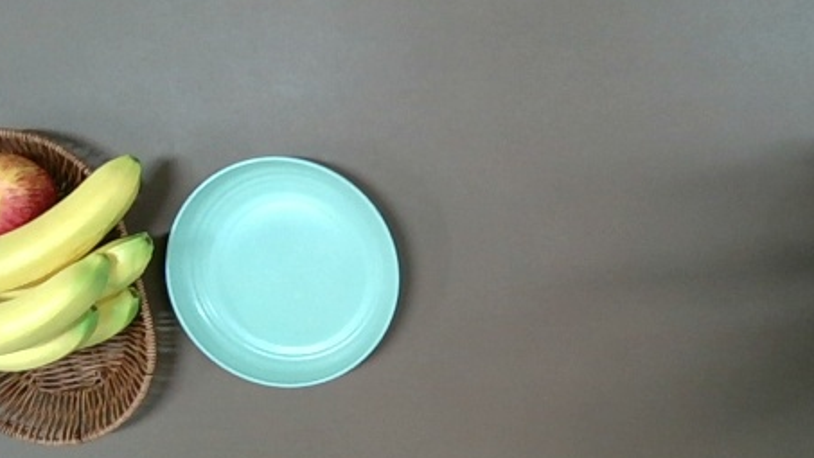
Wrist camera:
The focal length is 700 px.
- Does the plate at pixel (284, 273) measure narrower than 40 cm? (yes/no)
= yes
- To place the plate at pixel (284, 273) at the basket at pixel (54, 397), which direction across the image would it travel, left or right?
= left
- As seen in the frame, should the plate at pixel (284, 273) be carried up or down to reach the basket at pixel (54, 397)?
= down
